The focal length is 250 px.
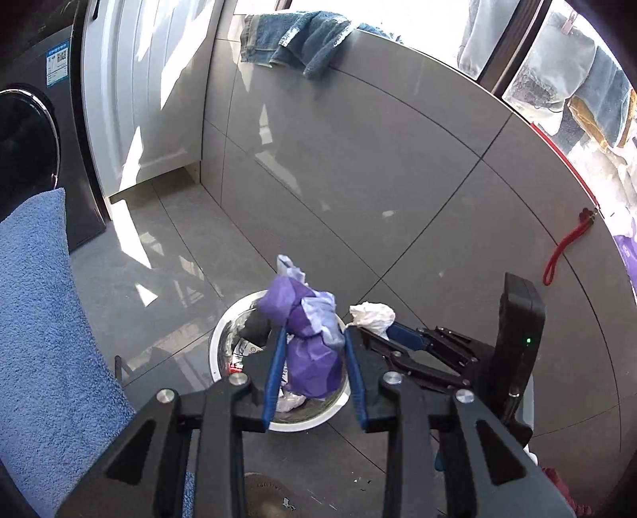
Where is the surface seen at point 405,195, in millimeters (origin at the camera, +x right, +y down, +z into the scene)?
(142, -116, 357)

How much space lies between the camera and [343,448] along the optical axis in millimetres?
525

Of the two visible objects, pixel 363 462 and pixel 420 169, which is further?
pixel 363 462

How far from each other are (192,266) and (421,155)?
0.686 metres

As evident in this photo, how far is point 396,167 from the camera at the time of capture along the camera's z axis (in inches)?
13.50

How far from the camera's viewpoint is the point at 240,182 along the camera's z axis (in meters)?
0.686

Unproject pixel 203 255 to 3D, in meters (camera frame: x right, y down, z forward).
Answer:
(-0.362, -0.041, 0.732)

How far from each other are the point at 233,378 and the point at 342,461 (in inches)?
25.57

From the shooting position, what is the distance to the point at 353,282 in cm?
54.3

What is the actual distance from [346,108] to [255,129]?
11.14 inches

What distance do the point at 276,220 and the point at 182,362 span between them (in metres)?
0.457

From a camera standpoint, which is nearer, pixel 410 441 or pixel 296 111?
pixel 410 441

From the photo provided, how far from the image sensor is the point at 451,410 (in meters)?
0.059

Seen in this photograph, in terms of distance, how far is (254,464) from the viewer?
443mm

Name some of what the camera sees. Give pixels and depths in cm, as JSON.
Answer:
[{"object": "grey tiled wall", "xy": [378, 179], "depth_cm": 37.8}, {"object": "round white-rimmed trash bin", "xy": [217, 338], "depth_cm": 35.6}]

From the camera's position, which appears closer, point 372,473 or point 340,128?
point 340,128

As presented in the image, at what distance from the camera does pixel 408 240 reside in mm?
394

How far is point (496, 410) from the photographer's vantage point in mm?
108
